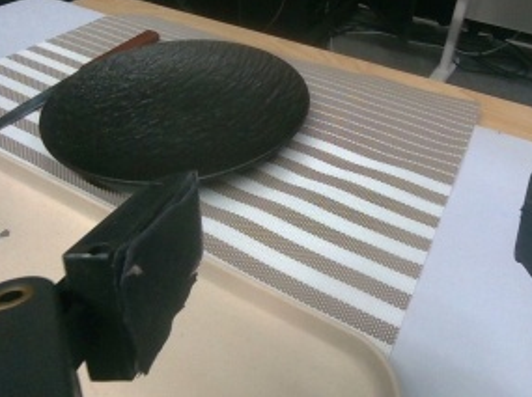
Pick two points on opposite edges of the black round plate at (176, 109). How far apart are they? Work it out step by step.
Real size ≈ 20.3 cm
Edges: (40, 131), (306, 93)
Apparent size = √((306 − 40)² + (131 − 93)²) = 269 px
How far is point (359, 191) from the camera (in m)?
0.294
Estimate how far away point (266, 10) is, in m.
1.574
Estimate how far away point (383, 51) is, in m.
1.859
